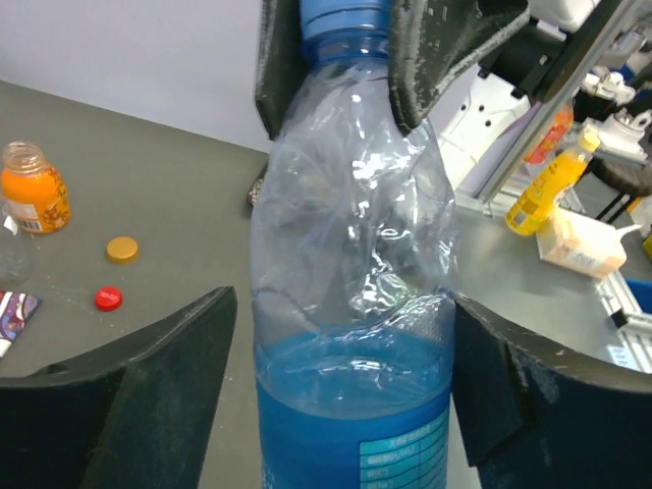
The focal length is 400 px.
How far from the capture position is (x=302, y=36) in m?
0.117

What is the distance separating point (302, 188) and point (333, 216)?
0.012 metres

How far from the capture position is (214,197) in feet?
2.180

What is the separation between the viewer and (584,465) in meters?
0.063

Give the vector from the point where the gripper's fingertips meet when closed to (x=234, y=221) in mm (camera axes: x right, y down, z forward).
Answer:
(-156, -57, 490)

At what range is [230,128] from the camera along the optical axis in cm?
77.7

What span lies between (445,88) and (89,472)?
121mm

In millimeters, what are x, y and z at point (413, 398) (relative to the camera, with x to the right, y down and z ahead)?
(20, 37, 96)

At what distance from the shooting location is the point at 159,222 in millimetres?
595

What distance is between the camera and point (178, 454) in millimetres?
100

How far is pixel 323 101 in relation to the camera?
10.0 cm

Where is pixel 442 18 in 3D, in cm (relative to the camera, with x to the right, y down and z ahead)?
(3.0, -6.1, 10.6)

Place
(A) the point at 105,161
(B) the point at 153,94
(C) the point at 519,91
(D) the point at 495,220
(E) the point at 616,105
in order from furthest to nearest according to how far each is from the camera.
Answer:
(E) the point at 616,105 → (D) the point at 495,220 → (B) the point at 153,94 → (A) the point at 105,161 → (C) the point at 519,91

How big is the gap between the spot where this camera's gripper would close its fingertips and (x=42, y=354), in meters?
0.436

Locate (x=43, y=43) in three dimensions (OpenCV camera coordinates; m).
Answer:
(-0.515, -0.361, 0.705)

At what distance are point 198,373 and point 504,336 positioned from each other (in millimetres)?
83

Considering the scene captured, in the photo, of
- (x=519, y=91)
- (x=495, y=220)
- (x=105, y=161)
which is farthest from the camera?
(x=495, y=220)

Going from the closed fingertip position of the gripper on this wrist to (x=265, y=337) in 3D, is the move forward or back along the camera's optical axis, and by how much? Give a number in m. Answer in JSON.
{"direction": "back", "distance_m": 0.042}

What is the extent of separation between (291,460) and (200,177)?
0.645m

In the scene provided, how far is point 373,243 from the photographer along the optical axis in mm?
94

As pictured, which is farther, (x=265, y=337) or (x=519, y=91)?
(x=519, y=91)

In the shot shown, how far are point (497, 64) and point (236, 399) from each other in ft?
1.578

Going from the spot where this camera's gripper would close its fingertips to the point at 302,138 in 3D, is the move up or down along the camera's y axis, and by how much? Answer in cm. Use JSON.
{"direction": "up", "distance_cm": 4.6}

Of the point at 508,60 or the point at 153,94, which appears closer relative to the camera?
the point at 508,60

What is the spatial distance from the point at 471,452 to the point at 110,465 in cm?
9.1

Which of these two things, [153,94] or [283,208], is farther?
[153,94]

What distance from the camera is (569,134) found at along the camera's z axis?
103.2 centimetres
